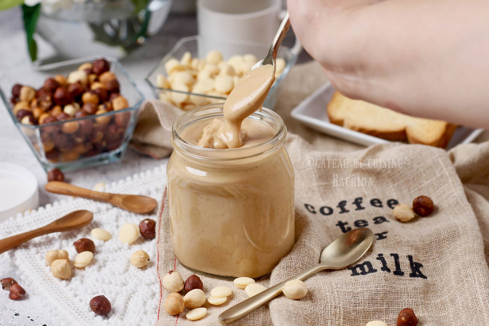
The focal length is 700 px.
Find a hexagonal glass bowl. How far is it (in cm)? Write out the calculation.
Location: (226, 51)
Opposite edges: (150, 72), (296, 59)
Span in the image = sqrt((296 - 150)**2 + (72 - 59)**2) = 147 px
Real span ~ 13.7 cm
Distance from the camera = focal length * real span / span in the image = 700 * 13.7 / 147 = 65.2 cm
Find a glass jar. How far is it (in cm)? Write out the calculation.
Location: (231, 200)
Opposite edges: (221, 103), (238, 276)
Span in the image = sqrt((238 - 221)**2 + (276 - 103)**2) = 174 px
Real span ~ 10.4 cm
Distance from the camera = focal length * real span / span in the image = 700 * 10.4 / 174 = 41.8 cm
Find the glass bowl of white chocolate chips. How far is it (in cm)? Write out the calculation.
Location: (211, 70)
Opposite edges: (145, 79), (296, 57)
Span in the image = sqrt((296 - 145)**2 + (79 - 57)**2) = 153 px
Real span ~ 13.1 cm
Distance from the camera = focal length * real span / span in the image = 700 * 13.1 / 153 = 59.9 cm
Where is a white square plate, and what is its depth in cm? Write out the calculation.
Location: (322, 123)
Opposite edges: (292, 110), (472, 141)
Span in the image = sqrt((472 - 292)**2 + (141 - 110)**2) = 183 px
Real span ~ 15.4 cm
Distance from the camera = focal length * real span / span in the image = 700 * 15.4 / 183 = 58.9 cm
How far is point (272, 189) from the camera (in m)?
0.415
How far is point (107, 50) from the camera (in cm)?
72.0
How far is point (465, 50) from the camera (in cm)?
34.6
